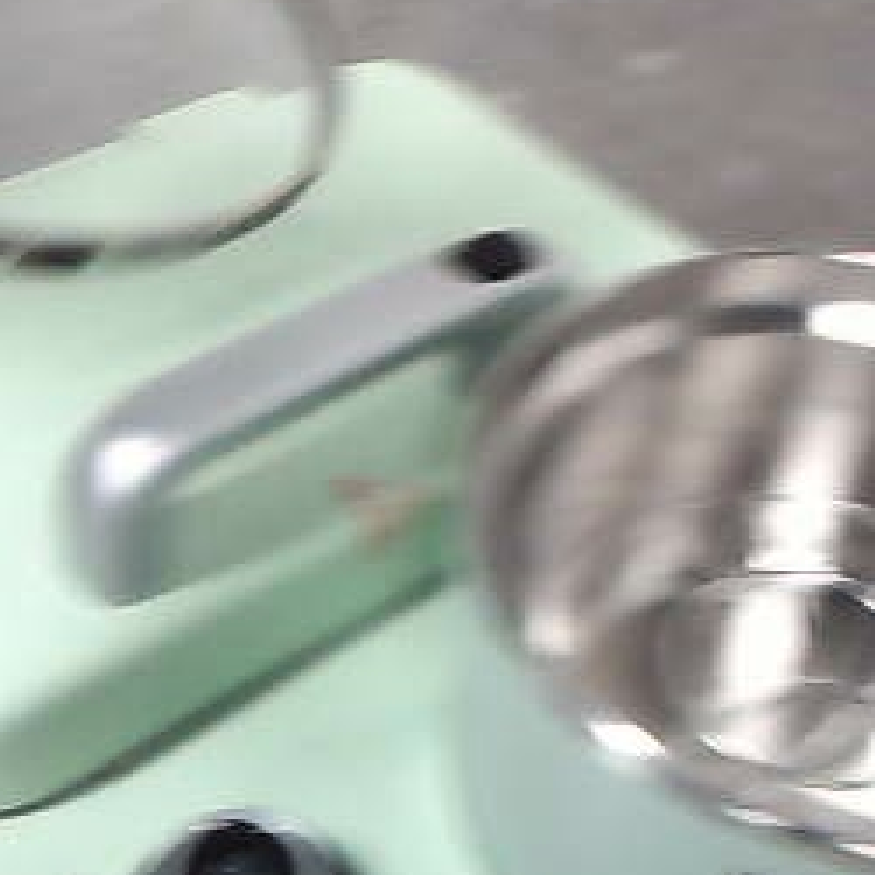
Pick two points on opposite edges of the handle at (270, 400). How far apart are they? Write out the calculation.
Actual size ≈ 12.4 cm
Opposite edges: (74, 545), (500, 232)
Size in pixels = √((500 − 74)² + (545 − 232)²) = 529 px
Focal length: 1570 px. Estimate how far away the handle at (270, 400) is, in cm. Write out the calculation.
Depth = focal length × actual size ÷ size in pixels = 1570 × 12.4 ÷ 529 = 36.8 cm
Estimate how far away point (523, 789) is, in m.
0.30
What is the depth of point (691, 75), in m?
0.67
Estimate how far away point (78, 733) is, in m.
0.34
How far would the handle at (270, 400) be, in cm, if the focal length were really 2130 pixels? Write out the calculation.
Depth = focal length × actual size ÷ size in pixels = 2130 × 12.4 ÷ 529 = 49.9 cm
